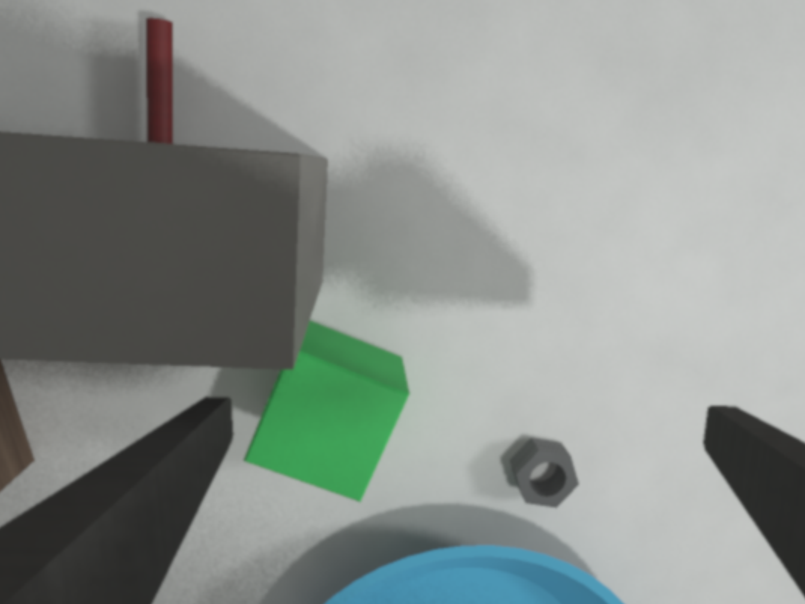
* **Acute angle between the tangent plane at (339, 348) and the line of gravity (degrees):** 0
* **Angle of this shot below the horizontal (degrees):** 77
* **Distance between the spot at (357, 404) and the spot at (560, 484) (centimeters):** 8.4
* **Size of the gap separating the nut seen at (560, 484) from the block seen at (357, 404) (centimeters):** 4.9
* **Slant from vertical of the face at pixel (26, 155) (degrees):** 90
